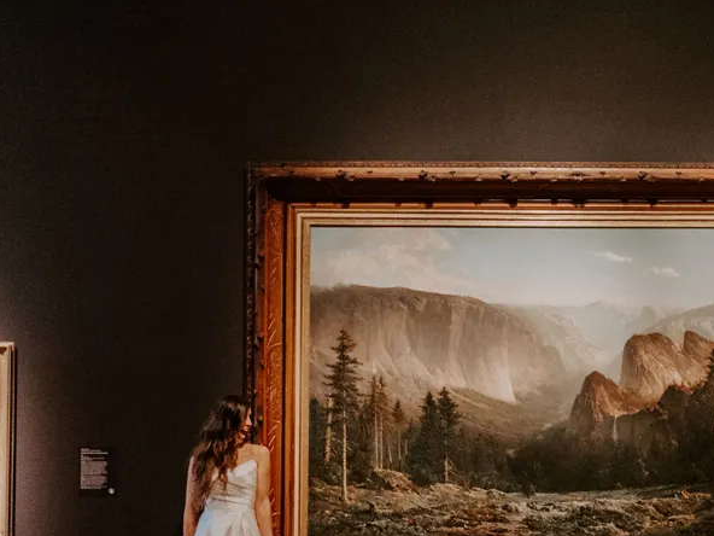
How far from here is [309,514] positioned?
7929mm

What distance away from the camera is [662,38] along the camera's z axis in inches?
316

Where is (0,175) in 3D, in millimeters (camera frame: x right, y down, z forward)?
(-2175, -556, 8529)

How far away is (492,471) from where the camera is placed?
7812 mm

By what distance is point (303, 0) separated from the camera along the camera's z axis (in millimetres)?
8414

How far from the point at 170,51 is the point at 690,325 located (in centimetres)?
370

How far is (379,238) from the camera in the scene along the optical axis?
26.7 feet

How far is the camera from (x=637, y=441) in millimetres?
7703

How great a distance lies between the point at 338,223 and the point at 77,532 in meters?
2.48

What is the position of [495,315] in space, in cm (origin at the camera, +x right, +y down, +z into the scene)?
(86, 30, 794)

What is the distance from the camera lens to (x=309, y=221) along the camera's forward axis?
8.18m

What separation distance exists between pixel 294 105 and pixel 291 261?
3.25 ft

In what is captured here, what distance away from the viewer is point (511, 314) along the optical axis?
7.93 metres

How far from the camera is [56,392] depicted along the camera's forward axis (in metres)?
8.30

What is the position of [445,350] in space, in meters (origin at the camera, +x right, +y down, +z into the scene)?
(0.55, 0.51, 7.96)

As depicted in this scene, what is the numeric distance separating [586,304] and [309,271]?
1.74m

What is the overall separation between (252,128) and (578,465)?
294 cm

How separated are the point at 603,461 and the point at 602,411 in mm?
314
